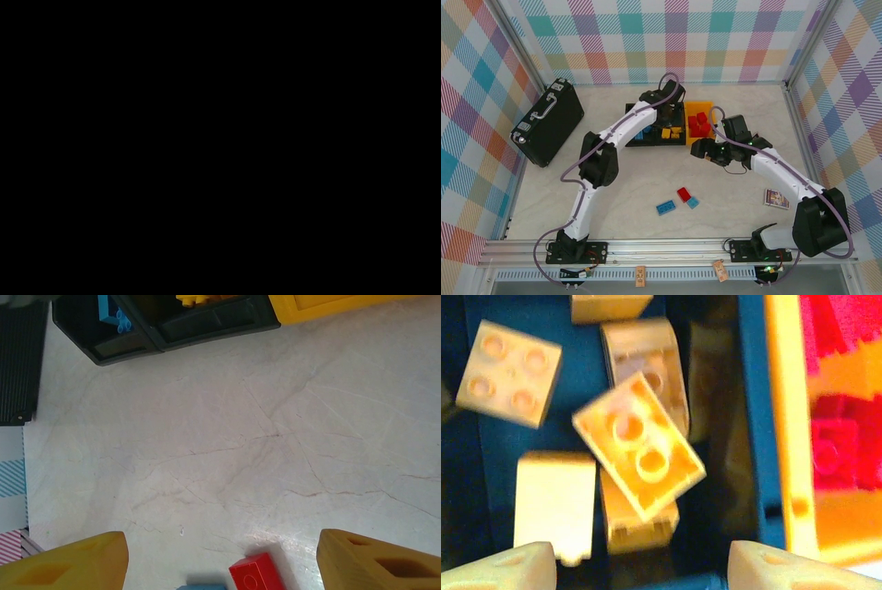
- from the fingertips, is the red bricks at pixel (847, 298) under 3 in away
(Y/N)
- N
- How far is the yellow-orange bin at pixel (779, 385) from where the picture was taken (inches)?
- 4.6 in
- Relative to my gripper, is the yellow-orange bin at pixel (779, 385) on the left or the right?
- right
